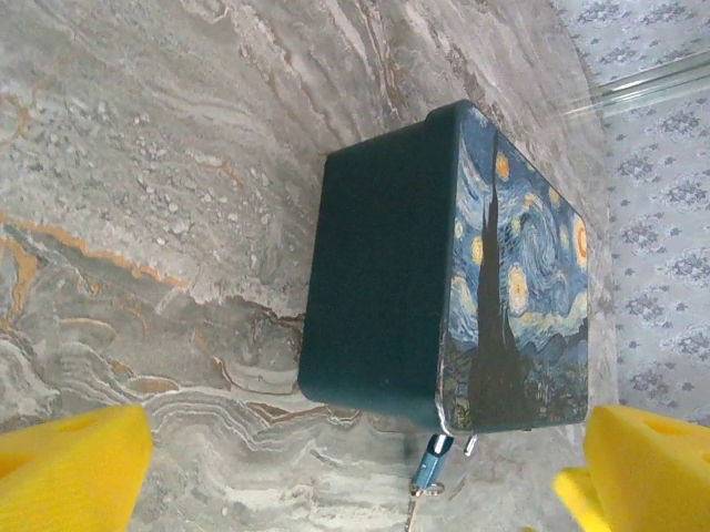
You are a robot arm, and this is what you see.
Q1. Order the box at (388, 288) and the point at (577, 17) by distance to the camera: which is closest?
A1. box at (388, 288)

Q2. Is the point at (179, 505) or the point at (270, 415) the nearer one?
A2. point at (179, 505)

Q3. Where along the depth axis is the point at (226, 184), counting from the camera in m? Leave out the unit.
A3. 0.174

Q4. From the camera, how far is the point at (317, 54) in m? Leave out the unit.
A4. 0.219

